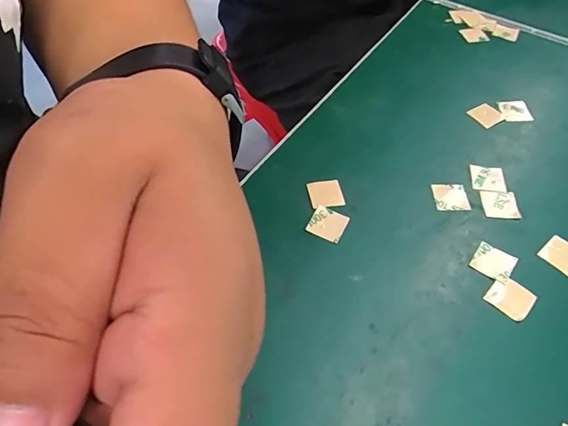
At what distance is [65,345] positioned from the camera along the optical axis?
82 mm

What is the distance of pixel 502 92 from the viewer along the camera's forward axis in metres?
0.24

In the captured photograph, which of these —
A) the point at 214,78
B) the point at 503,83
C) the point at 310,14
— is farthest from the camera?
the point at 310,14

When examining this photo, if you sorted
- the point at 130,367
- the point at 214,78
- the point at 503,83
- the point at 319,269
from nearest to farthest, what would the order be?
1. the point at 130,367
2. the point at 214,78
3. the point at 319,269
4. the point at 503,83

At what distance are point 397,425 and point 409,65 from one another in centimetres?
20.0

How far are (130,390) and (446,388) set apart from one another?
0.11m

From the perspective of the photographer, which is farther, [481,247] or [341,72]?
[341,72]

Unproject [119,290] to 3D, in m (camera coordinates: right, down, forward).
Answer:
(-0.035, 0.016, 0.088)

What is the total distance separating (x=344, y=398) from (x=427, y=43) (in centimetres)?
22.5

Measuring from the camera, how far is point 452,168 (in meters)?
0.20

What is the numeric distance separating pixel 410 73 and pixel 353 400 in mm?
189

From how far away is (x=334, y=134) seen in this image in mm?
217

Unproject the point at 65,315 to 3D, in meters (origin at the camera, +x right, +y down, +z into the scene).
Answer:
(-0.043, 0.020, 0.081)

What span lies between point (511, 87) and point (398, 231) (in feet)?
0.43

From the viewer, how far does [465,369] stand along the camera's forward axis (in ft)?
0.49

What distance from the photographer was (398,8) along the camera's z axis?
63.0 cm

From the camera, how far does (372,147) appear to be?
0.21 meters

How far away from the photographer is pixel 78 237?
0.275 ft

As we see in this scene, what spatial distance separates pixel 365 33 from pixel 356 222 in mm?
454

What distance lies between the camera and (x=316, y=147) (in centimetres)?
21.2

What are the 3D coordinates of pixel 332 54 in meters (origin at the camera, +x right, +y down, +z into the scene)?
(0.061, -0.201, 0.527)

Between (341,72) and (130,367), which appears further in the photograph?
(341,72)
